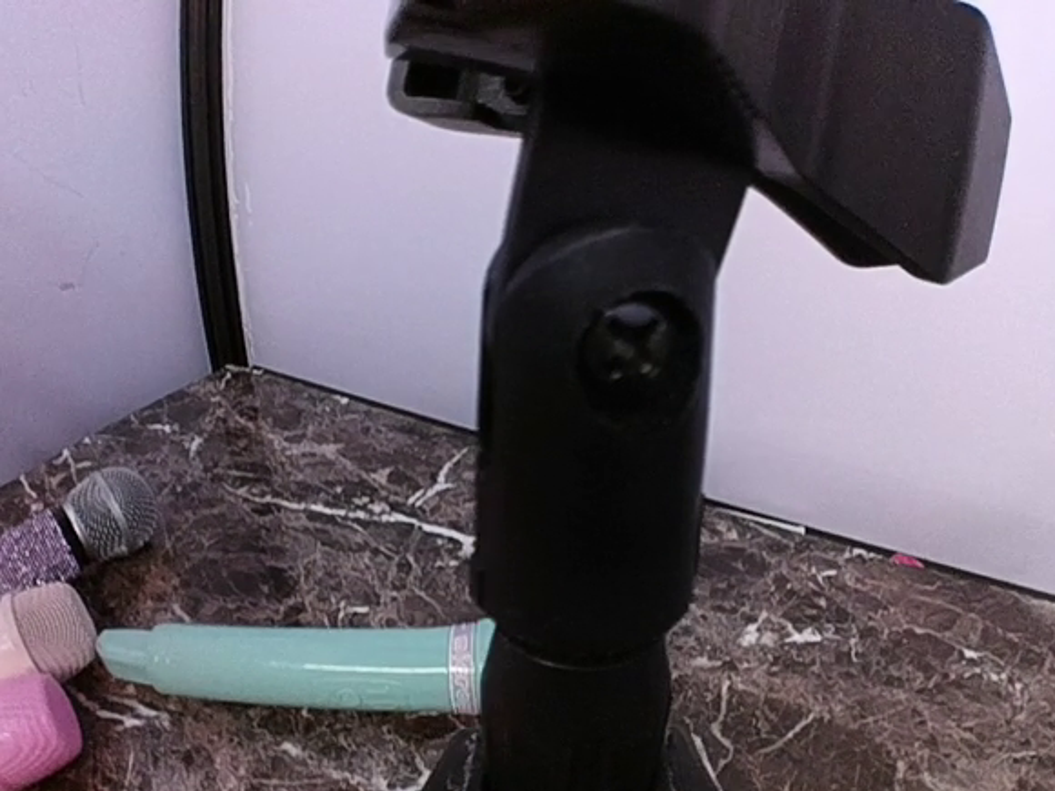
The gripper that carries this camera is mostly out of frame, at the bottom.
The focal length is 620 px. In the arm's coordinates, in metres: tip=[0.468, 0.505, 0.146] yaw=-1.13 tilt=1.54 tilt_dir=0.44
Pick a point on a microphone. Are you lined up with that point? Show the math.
Microphone: at (304, 668)
Going straight down, the gripper lands at: (567, 754)
Gap right in the picture ~ -0.096 m
Gap up in the picture ~ 0.090 m
Picture right, in the arm's axes = (cos(yaw), sin(yaw)) = (cos(-1.13), sin(-1.13)) = (0.427, -0.904)
Picture up, in the arm's axes = (-sin(yaw), cos(yaw)) = (0.904, 0.427)
Move = gap right * picture right + gap up * picture up = -0.096 * (0.427, -0.904) + 0.090 * (0.904, 0.427) = (0.040, 0.125) m
New position = tip + move = (0.468, 0.505) + (0.040, 0.125) = (0.508, 0.630) m
Distance to move = sqrt(0.040**2 + 0.125**2) = 0.131 m
Lined up (within 0.02 m)? 0.131 >= 0.02, so no
